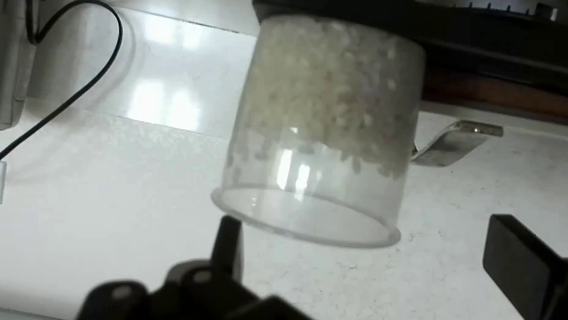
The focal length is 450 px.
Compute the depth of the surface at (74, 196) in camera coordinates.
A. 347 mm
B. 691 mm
B.
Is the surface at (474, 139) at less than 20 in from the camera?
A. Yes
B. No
A.
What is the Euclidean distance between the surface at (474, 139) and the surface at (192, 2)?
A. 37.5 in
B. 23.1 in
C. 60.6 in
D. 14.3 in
D.
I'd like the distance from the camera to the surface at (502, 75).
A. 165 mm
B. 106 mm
A.
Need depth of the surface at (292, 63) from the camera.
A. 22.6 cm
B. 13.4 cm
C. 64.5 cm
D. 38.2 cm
B.
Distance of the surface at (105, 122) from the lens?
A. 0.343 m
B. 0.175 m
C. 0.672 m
C.
